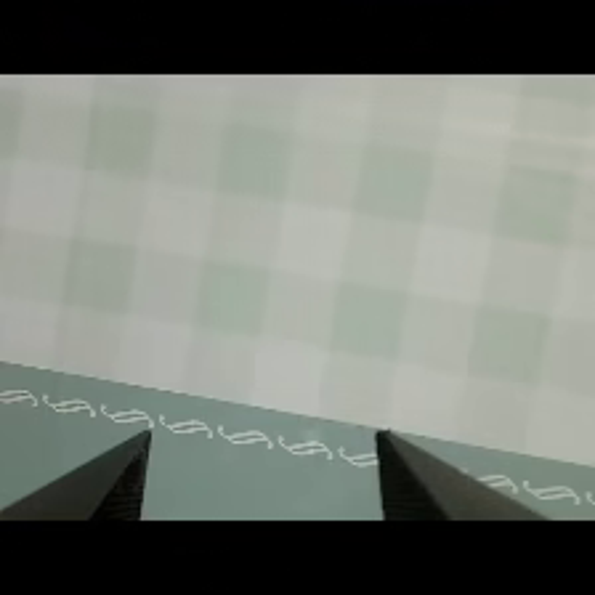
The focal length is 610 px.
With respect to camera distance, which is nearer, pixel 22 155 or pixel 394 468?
pixel 394 468

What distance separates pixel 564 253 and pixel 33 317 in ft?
1.00

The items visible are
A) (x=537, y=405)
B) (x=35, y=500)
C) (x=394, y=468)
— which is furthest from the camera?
(x=537, y=405)

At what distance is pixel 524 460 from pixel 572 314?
0.282 feet

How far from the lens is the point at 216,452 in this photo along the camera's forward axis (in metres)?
0.35

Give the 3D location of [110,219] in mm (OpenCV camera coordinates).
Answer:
(-86, -65, 354)

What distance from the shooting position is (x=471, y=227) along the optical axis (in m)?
0.34

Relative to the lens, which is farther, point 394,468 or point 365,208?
point 365,208

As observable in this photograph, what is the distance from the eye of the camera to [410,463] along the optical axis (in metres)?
0.17

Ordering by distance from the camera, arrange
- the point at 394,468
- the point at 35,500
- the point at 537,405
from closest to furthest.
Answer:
the point at 35,500 → the point at 394,468 → the point at 537,405

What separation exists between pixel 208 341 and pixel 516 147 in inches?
8.04

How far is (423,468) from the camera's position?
16.4 cm

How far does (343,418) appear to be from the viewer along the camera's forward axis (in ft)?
1.14

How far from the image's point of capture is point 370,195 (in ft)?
1.13

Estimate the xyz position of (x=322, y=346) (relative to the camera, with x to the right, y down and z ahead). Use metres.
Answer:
(0.037, 0.009, 0.349)

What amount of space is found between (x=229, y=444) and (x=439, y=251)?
0.535 feet

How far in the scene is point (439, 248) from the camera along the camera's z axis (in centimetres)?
34.4

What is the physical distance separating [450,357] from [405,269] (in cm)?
5.6

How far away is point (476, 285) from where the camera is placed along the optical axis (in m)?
0.34

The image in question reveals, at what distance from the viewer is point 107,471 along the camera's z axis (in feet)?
0.52

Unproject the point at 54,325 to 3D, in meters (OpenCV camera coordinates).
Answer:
(-0.119, -0.004, 0.356)

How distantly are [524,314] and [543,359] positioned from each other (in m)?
0.03
